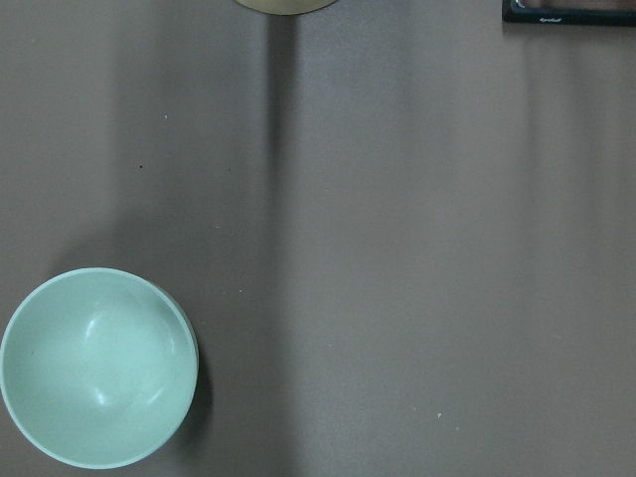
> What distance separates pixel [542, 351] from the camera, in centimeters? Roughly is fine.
about 36 cm
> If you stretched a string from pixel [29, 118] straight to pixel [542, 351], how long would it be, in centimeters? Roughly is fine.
about 44 cm
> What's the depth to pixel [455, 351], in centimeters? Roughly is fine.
about 36 cm
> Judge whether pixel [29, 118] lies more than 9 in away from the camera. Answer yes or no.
yes
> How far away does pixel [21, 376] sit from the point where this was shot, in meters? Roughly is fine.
about 0.32 m
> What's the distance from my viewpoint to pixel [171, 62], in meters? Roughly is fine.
about 0.36 m
